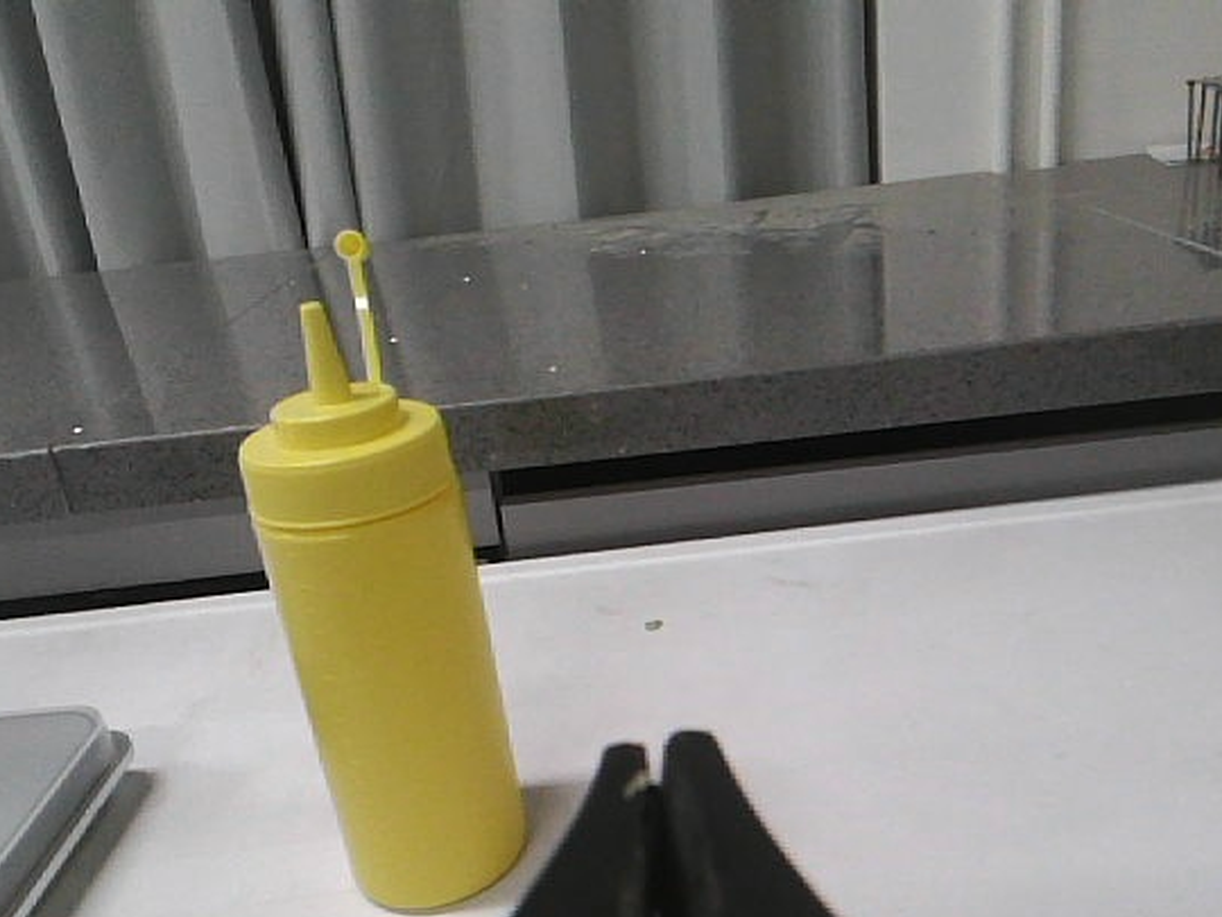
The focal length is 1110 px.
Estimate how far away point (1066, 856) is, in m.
0.367
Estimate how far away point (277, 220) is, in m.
1.127
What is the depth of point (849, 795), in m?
0.408
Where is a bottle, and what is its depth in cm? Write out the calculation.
Pixel: (354, 492)
Endpoints: (286, 628), (476, 577)
Span in the image = sqrt((476 - 286)**2 + (628 - 577)**2) = 197 px
True span ~ 5.9 cm
Distance = focal length * true span / span in the image = 1110 * 5.9 / 197 = 33.2 cm
